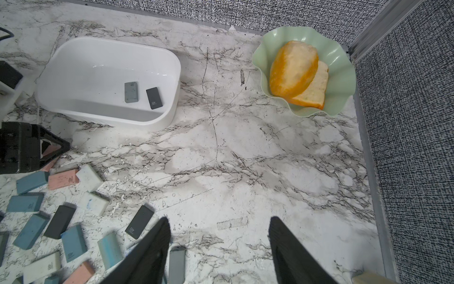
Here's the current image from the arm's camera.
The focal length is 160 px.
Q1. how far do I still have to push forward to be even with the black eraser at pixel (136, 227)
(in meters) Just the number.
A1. 0.117

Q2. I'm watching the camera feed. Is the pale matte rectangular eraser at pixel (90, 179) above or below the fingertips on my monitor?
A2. Above

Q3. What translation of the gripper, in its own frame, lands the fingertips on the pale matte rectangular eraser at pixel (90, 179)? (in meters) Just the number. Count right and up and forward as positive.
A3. (-0.242, -0.108, 0.165)

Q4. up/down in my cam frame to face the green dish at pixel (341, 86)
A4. up

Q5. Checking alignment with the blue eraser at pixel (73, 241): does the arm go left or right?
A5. left

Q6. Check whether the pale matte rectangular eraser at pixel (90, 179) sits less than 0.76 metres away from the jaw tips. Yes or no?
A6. Yes

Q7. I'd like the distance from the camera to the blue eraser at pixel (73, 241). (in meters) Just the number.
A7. 0.260

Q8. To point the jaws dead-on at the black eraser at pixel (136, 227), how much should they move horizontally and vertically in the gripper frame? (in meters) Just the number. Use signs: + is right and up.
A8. (-0.148, -0.163)

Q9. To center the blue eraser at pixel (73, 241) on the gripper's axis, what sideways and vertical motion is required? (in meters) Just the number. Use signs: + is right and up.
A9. (-0.243, -0.170)

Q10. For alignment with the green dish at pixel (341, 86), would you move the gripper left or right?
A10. right

